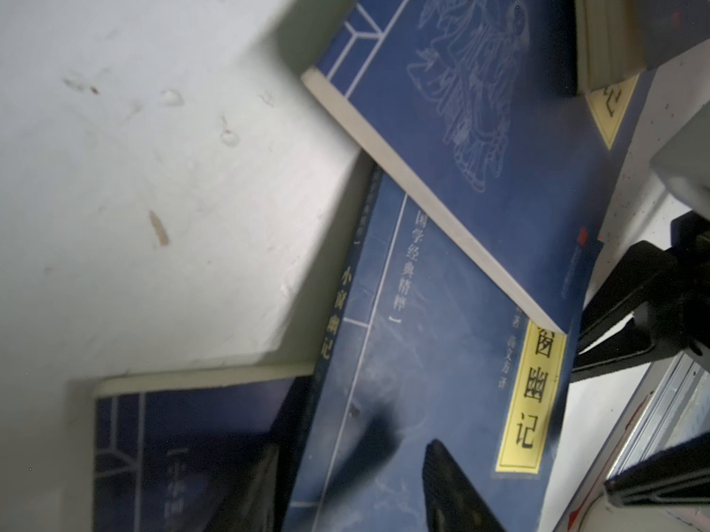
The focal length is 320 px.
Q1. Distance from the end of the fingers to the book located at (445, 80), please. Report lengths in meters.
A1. 0.105 m

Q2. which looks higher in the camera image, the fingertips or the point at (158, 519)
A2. the fingertips

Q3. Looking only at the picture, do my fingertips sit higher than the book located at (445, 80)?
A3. no

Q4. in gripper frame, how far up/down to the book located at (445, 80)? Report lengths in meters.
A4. 0.093 m up

